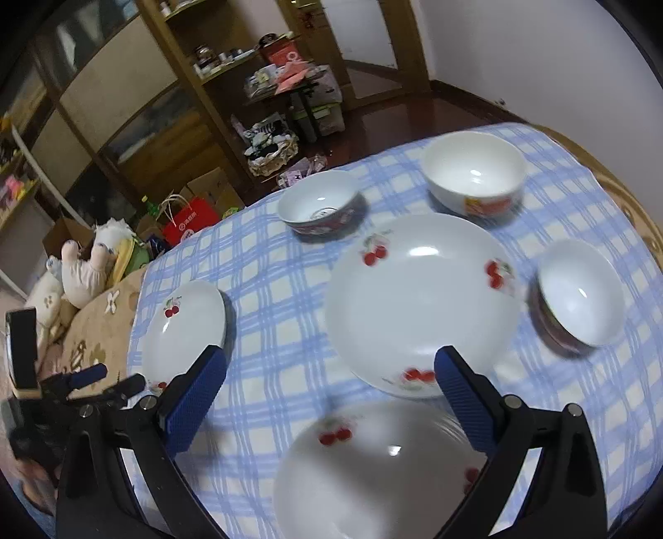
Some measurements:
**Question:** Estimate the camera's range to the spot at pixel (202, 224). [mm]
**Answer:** 942 millimetres

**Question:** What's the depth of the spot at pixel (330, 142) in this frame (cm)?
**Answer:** 136.4 centimetres

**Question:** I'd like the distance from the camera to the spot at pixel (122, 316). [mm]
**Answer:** 418 millimetres

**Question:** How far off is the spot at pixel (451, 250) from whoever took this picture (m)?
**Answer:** 0.246 metres

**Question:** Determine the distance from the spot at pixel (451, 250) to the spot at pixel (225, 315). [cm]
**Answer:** 27.4 centimetres

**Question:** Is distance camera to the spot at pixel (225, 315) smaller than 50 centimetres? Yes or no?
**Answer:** yes

